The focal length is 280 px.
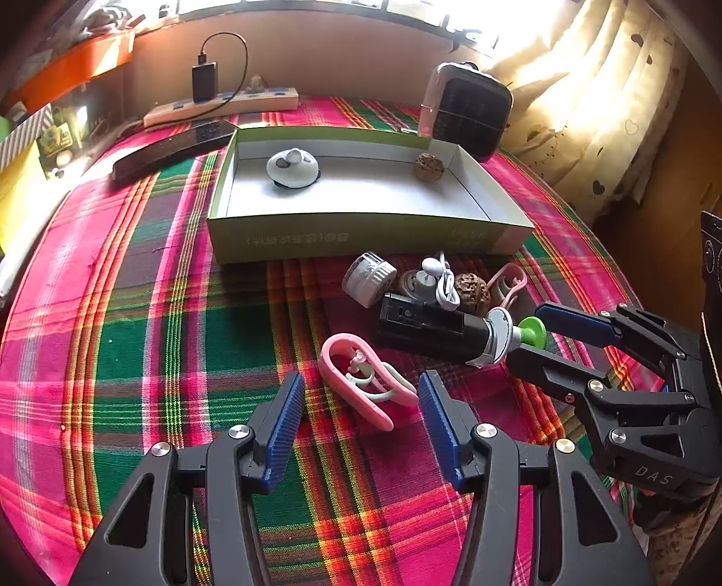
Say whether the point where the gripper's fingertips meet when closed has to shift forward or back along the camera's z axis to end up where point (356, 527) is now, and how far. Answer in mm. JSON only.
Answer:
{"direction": "back", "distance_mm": 39}

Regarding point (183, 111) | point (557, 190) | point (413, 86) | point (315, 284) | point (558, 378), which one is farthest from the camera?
point (557, 190)

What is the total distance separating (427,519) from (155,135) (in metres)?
0.505

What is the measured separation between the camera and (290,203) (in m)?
0.197

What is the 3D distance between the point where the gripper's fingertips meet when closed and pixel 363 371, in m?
0.012

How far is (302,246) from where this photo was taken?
0.159 metres

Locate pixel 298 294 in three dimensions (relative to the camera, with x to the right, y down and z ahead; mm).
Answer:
(-35, -7, 154)

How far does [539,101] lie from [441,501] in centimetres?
81.0

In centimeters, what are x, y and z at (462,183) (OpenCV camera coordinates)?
(11.1, -13.6, 27.1)

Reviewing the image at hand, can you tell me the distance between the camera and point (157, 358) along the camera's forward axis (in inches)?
4.52

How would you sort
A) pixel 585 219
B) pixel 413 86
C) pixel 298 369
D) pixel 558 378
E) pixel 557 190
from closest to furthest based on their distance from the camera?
pixel 558 378
pixel 298 369
pixel 413 86
pixel 557 190
pixel 585 219

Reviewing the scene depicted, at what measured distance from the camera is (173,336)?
0.405 feet

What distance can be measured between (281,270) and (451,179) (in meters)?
0.219

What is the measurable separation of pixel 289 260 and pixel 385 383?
95mm

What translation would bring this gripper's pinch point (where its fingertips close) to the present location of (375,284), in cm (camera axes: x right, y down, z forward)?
(0.7, -4.6, 0.7)

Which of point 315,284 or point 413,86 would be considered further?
point 413,86

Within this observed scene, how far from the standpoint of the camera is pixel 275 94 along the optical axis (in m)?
0.320

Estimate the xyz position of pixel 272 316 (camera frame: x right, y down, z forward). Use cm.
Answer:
(-4.7, 0.5, 14.3)

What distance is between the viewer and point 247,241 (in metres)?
0.144

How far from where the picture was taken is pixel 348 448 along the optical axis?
11.3cm

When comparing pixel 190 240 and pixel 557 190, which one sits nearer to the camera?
pixel 190 240

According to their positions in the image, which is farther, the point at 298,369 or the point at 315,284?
the point at 315,284

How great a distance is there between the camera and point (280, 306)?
0.147 meters

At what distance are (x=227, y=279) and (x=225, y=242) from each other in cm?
2.3

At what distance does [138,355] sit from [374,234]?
0.503ft

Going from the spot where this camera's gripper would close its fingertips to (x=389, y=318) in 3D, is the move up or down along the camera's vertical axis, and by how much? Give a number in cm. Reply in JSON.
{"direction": "up", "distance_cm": 2.9}

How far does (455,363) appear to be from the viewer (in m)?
0.146
